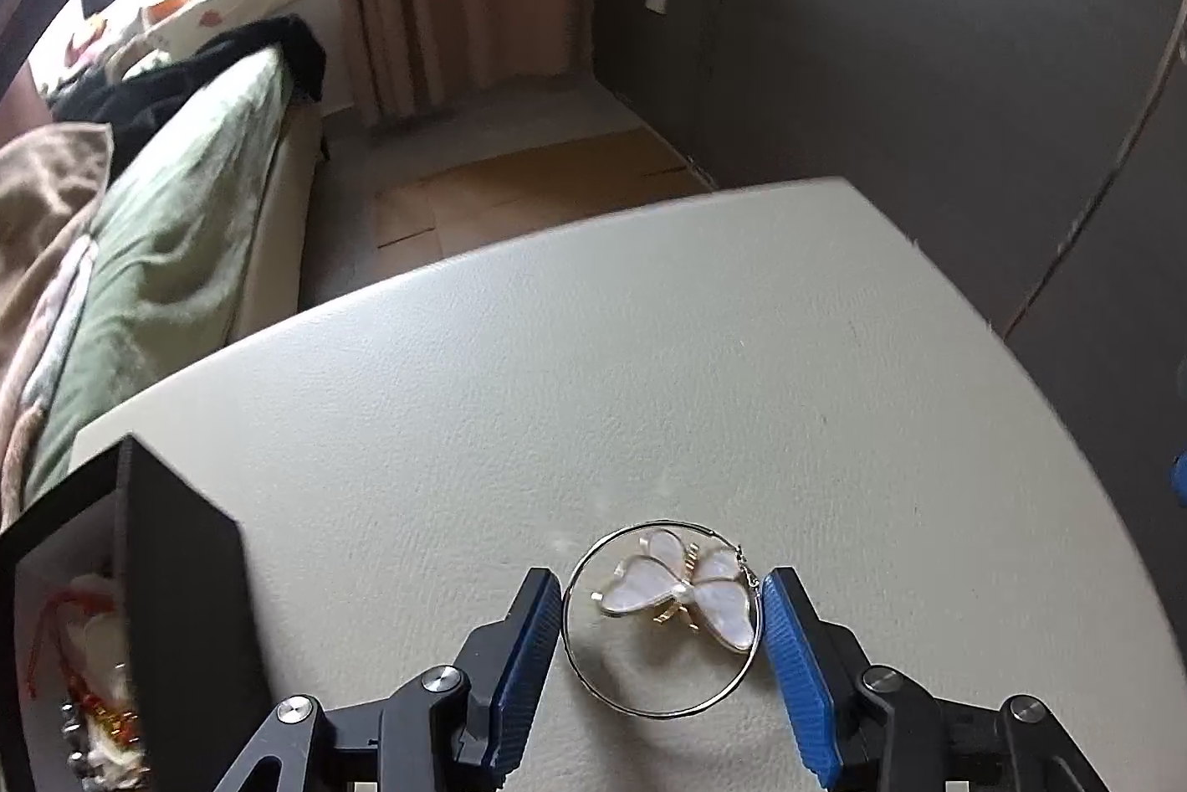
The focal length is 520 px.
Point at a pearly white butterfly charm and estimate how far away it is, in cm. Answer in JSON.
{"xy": [670, 573], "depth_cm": 12.9}
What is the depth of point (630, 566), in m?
0.131
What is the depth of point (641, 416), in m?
0.158
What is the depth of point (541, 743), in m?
0.110
